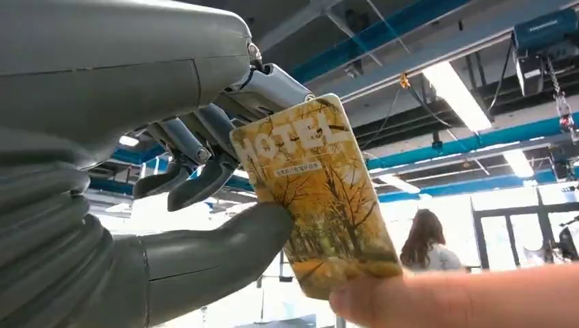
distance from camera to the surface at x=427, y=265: 173.8 cm.
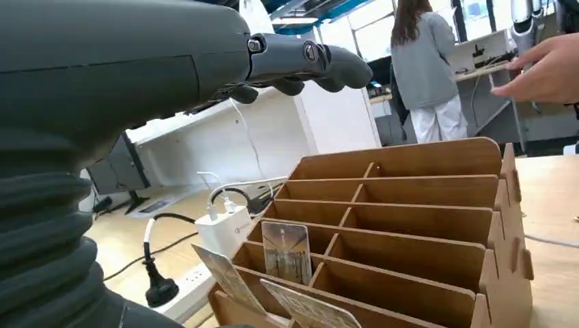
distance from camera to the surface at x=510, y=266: 17.9 cm.
